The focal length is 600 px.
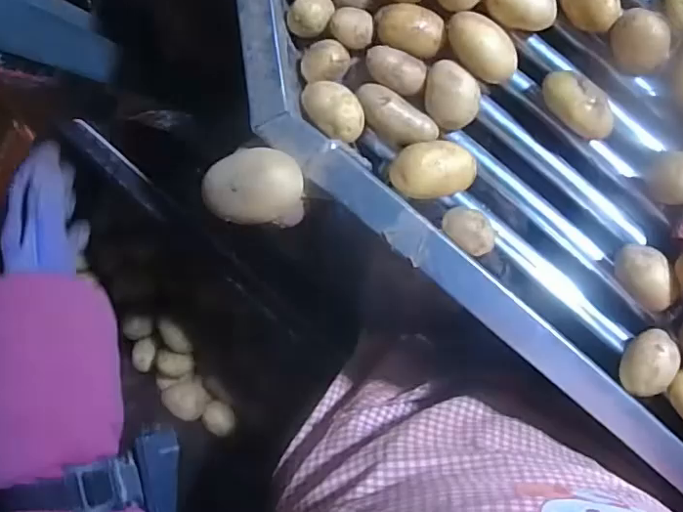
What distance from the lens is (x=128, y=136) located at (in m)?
0.751

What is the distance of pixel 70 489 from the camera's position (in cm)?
31.6

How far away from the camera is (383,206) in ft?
1.204

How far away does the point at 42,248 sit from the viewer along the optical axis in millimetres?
335

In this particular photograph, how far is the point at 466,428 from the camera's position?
0.390 m

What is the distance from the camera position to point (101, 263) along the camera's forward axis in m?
0.788

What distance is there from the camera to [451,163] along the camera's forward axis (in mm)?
389

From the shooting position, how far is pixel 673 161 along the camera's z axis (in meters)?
0.358
